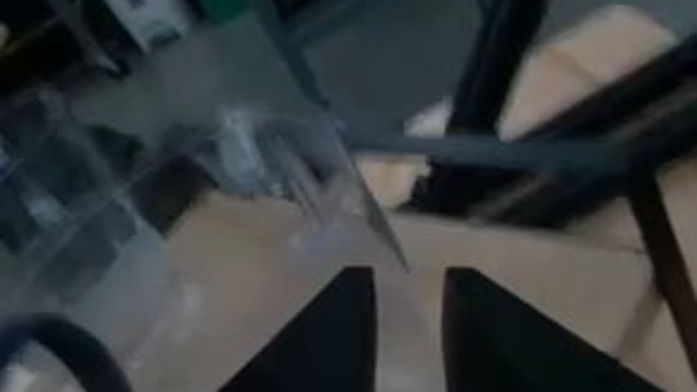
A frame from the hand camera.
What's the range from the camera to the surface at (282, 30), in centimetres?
about 221.5 cm
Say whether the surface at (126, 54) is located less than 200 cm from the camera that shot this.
no
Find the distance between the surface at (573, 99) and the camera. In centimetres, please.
about 50.9 cm
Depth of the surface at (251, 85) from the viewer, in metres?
about 3.011 m
